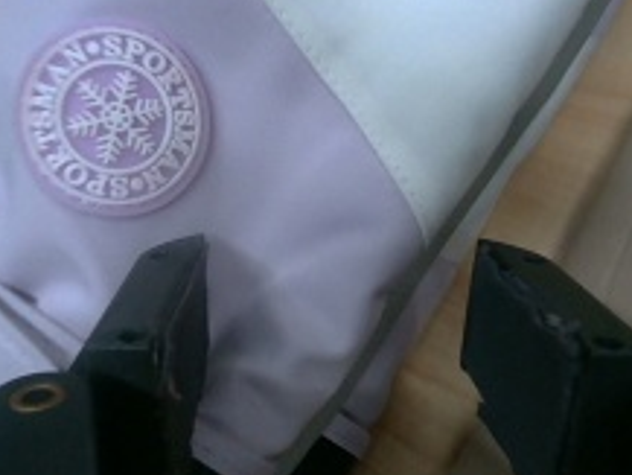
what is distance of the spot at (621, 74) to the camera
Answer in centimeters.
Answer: I'd say 16.2 centimeters.
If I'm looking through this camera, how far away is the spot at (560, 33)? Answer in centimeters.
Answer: About 11.8 centimeters.
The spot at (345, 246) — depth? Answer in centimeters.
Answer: About 10.9 centimeters.
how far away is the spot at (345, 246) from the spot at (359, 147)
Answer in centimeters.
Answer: My estimate is 1.7 centimeters.
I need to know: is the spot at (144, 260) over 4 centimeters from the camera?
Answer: yes
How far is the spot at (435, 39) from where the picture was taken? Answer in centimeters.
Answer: It's roughly 11.2 centimeters from the lens.
